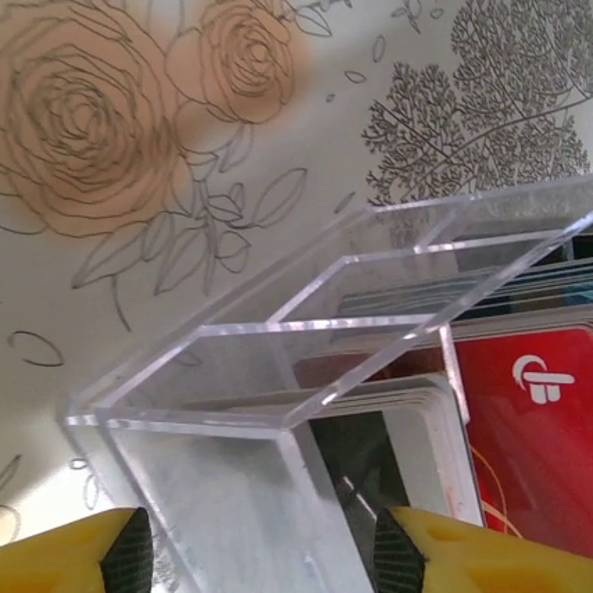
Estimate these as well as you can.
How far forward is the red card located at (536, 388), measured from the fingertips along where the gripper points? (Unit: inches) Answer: 0.5 in
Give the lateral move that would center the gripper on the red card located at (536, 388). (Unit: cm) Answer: 4.9 cm right
